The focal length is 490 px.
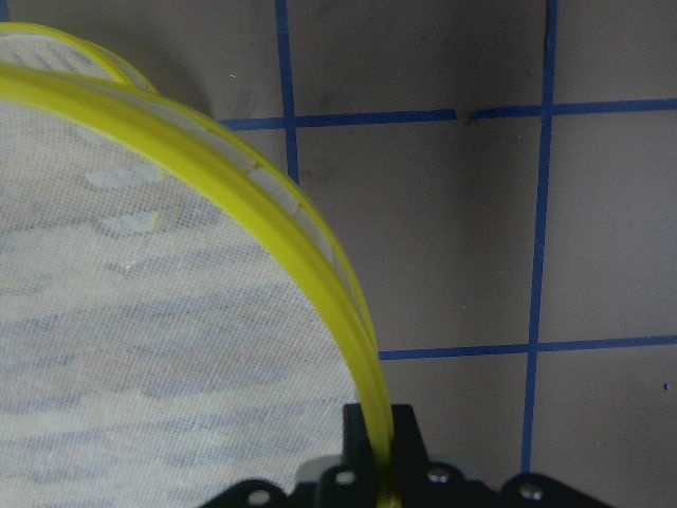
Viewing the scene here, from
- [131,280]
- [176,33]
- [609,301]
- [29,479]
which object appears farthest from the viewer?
[609,301]

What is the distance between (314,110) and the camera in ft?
1.46

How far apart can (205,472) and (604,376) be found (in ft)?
1.58

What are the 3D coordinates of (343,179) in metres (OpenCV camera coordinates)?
(-0.002, -0.067, 0.460)

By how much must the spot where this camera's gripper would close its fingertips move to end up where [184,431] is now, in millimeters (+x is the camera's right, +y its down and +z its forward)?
(-64, 0, 4)

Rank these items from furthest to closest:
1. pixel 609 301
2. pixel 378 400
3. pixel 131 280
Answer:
pixel 609 301 → pixel 131 280 → pixel 378 400

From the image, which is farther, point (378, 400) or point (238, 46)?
point (238, 46)

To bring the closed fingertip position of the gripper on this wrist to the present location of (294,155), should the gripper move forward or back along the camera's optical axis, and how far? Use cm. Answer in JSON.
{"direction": "forward", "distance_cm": 29.4}

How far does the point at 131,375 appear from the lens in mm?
158

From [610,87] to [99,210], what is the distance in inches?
17.97

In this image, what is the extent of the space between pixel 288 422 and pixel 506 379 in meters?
0.41

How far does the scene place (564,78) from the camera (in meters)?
0.44

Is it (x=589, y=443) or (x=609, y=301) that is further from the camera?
(x=589, y=443)

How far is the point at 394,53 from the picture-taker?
1.419 feet

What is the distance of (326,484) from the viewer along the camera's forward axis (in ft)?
0.36

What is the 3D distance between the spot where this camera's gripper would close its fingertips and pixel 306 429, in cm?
2.4

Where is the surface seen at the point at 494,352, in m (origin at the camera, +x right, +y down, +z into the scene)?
(0.156, 0.106, 0.509)

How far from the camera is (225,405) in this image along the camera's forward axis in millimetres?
161

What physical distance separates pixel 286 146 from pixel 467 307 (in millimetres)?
239

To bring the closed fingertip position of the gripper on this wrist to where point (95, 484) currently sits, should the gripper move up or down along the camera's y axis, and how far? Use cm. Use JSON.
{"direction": "down", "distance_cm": 2.2}

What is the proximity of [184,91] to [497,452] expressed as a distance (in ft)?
1.62

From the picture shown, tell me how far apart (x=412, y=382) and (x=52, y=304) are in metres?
0.42

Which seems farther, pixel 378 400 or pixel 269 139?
pixel 269 139

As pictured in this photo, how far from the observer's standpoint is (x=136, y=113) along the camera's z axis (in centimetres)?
10.7

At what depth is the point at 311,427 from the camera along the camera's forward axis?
0.16 m

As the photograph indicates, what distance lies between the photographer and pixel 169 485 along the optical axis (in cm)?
17.1

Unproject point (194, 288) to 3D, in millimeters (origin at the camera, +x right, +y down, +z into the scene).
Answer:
(-46, 11, 149)
